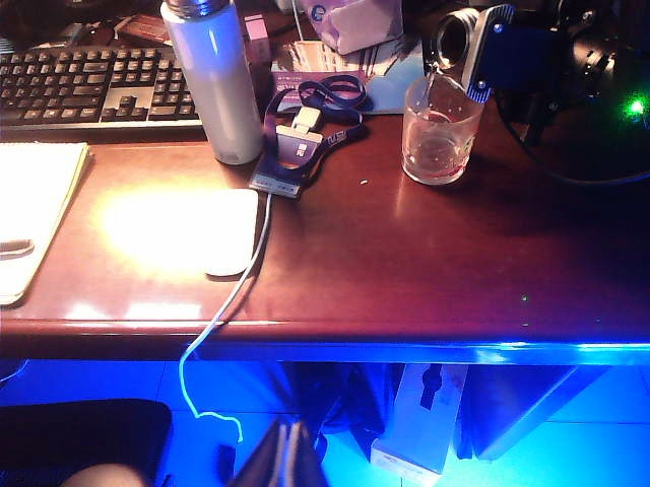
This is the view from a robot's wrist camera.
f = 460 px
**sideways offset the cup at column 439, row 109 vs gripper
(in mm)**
116 mm to the right.

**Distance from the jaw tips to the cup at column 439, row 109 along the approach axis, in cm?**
About 43.2 cm.

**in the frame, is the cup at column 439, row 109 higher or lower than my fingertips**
Higher.

